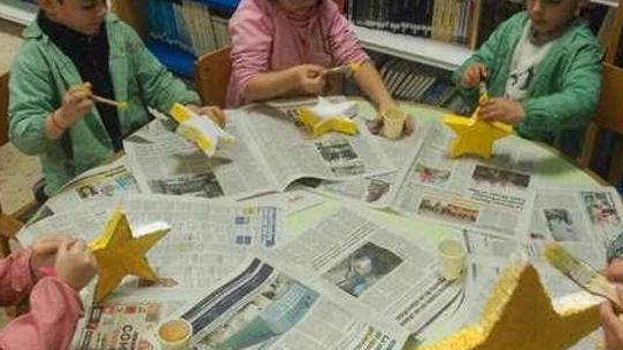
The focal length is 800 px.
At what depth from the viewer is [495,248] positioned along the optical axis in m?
1.57

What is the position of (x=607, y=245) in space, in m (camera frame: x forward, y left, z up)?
(1.59, -0.59, -0.14)

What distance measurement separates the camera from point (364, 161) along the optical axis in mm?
1823

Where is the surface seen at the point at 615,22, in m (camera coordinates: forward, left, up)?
(2.41, -0.92, 0.46)

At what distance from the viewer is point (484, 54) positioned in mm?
2230

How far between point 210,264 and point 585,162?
152cm

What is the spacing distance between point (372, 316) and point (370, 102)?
82 centimetres

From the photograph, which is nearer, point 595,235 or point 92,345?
point 92,345

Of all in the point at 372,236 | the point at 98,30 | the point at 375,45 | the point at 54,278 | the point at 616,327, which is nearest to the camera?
the point at 616,327

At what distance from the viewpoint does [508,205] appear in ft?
5.56

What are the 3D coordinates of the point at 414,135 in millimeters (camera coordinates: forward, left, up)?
(1925, -248, 94)

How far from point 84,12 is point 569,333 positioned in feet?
4.36

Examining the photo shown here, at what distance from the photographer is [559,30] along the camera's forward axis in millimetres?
2091

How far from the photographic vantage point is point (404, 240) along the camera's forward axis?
158 centimetres

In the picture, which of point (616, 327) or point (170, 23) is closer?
point (616, 327)

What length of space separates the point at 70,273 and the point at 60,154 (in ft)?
2.42

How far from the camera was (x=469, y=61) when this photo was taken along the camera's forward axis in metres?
2.21

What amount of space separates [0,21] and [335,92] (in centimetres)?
224

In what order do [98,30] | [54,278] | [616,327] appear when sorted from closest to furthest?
[616,327]
[54,278]
[98,30]

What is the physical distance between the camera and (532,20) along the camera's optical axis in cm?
208

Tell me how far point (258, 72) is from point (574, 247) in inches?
37.7

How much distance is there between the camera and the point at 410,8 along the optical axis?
9.45 ft

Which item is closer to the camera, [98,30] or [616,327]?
[616,327]
